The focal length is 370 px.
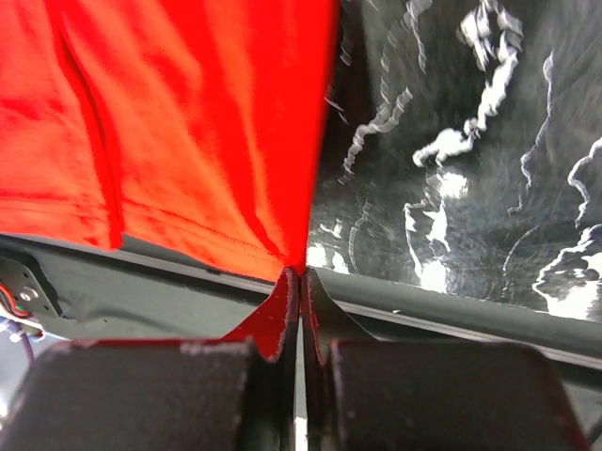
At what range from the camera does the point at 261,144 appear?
166mm

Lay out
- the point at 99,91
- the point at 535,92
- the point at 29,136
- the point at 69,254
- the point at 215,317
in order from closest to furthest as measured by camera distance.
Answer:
the point at 535,92, the point at 99,91, the point at 29,136, the point at 215,317, the point at 69,254

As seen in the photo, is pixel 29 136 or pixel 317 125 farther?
pixel 29 136

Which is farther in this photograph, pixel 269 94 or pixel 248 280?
pixel 248 280

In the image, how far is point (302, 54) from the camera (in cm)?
14.1

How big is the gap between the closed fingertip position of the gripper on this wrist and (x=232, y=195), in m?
0.059

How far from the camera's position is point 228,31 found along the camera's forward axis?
14.5 centimetres

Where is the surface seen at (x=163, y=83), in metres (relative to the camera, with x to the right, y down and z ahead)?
(-0.064, -0.066, 0.165)

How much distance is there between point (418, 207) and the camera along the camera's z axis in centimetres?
16.6

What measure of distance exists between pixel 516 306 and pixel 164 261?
21.9 cm

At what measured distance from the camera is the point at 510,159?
0.465 ft

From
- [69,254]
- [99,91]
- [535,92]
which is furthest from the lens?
[69,254]

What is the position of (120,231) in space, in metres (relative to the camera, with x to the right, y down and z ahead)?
(-0.111, 0.001, 0.221)

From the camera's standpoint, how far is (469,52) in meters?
0.127

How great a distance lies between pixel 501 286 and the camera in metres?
0.174

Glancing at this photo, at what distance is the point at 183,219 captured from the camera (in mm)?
204

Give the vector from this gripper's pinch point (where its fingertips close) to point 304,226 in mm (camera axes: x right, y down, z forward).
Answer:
(2, -21, 28)

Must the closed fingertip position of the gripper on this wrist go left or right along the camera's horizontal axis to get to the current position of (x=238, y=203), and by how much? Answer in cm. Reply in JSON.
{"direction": "left", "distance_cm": 3.1}

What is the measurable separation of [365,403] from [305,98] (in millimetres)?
137

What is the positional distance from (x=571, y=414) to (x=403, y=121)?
13.2 cm

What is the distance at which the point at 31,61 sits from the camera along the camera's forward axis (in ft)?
0.594

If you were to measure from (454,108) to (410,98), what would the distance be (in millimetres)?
17

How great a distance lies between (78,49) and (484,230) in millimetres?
204

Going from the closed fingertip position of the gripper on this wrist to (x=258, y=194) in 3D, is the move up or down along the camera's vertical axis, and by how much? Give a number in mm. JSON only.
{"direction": "up", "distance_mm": 37}

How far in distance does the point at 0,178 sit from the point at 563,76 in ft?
0.945

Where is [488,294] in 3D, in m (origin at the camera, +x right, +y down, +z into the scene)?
(0.090, 0.032, 0.179)

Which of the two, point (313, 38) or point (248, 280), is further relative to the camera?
point (248, 280)
